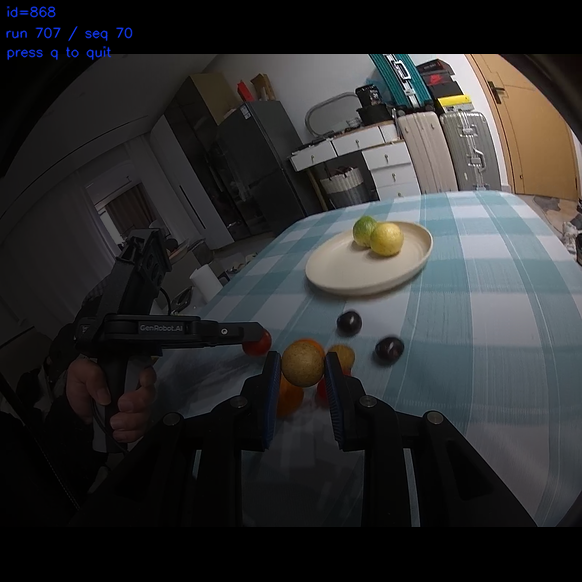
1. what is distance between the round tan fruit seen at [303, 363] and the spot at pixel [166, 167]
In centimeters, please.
I'd say 376.0 cm.
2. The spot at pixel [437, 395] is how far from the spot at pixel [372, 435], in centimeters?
Around 11.6 cm.
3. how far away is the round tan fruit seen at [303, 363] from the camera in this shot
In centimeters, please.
Depth: 11.5 cm.
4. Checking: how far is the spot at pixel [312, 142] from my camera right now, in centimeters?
Its depth is about 148.6 cm.
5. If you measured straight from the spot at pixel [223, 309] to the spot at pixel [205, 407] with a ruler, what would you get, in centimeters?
About 22.9 cm, straight-line.
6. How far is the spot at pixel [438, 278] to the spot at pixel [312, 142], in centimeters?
Estimated: 182.1 cm.
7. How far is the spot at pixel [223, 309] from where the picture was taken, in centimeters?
The camera is 42.7 cm from the spot at pixel [223, 309].
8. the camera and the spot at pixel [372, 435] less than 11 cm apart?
Yes.
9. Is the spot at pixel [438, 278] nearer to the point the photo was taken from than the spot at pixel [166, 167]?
Yes.
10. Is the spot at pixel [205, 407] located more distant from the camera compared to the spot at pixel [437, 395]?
Yes.
